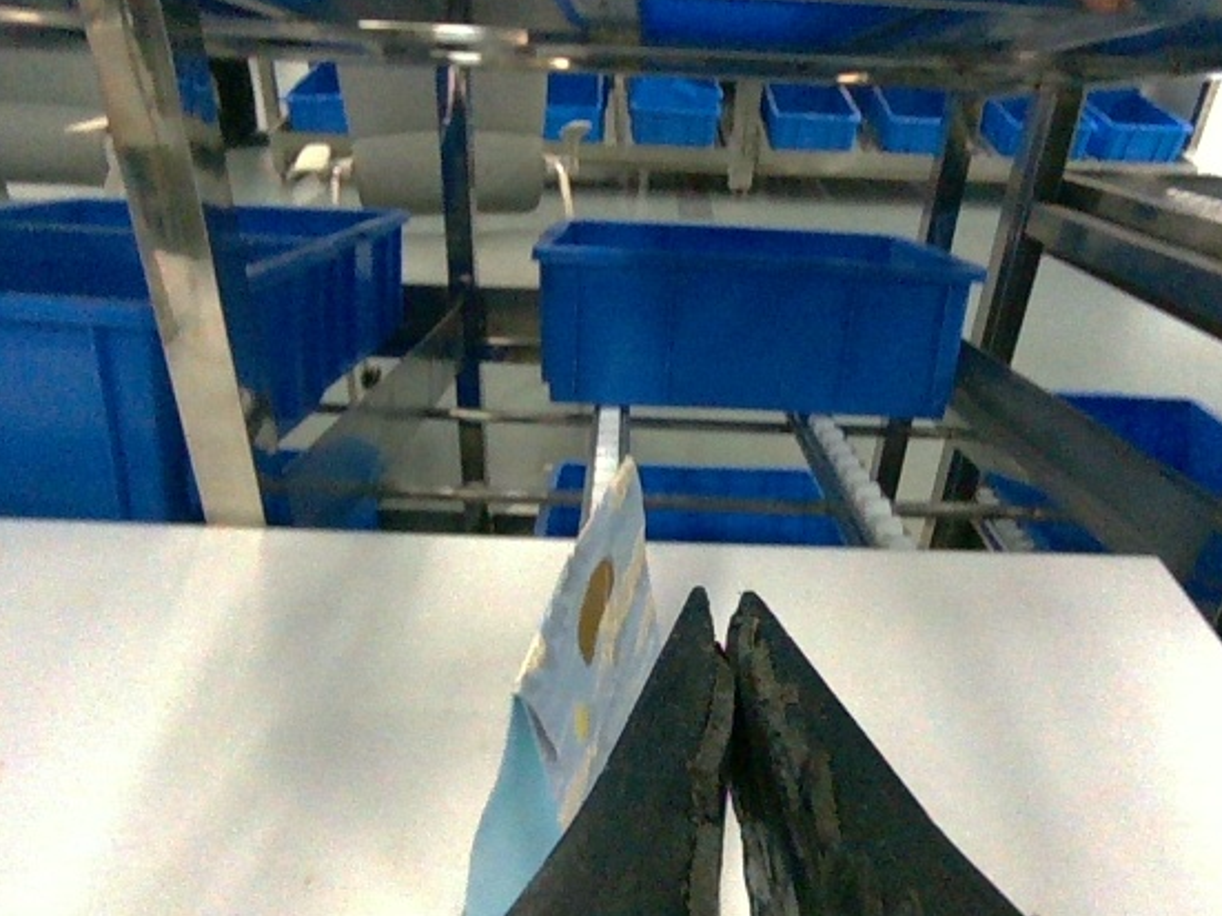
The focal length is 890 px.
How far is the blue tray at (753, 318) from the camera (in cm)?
94.5
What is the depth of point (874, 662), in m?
0.470
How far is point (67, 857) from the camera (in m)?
0.360
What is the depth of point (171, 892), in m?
0.348
